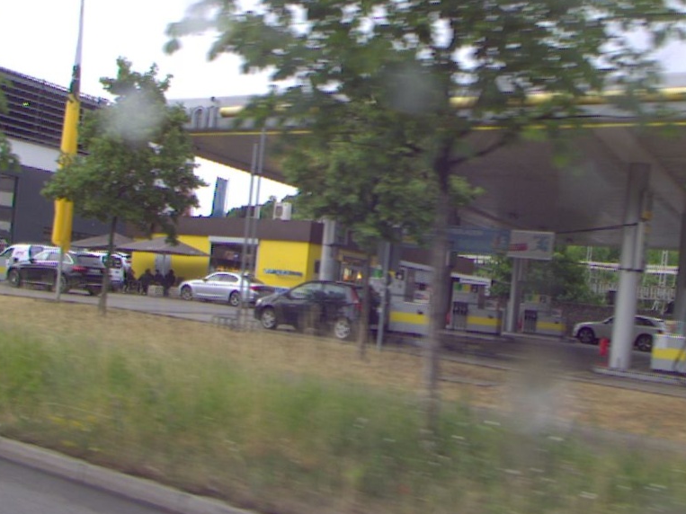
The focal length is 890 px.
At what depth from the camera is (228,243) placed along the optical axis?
1783 inches

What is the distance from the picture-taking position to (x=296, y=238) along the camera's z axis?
140 ft

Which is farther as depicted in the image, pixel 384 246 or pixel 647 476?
pixel 384 246

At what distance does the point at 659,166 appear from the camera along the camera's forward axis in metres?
21.9

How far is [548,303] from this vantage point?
1611 inches

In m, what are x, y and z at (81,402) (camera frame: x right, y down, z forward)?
(-2.36, 1.26, 8.03)

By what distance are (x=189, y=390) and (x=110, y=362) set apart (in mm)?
932

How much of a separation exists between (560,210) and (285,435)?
1055 inches

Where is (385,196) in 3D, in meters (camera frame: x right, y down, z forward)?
(0.83, -1.11, 17.18)

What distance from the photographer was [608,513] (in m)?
5.97

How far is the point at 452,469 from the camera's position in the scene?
6654mm

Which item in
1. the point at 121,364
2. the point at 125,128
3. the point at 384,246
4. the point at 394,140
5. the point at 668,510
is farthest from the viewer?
the point at 125,128

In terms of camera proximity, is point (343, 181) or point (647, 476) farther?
point (343, 181)

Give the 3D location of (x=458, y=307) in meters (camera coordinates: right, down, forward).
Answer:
(4.41, 1.86, 33.40)

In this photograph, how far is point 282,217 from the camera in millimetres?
48823

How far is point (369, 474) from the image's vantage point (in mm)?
6616

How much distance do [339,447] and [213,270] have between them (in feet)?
128

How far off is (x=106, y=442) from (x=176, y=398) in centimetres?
83

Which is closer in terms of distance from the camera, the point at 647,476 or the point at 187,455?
the point at 647,476

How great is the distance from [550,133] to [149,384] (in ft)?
13.6

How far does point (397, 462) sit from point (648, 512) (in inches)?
76.7

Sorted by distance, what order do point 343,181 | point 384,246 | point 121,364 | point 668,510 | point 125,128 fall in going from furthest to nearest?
point 125,128
point 384,246
point 343,181
point 121,364
point 668,510

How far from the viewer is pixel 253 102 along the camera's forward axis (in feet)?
25.9
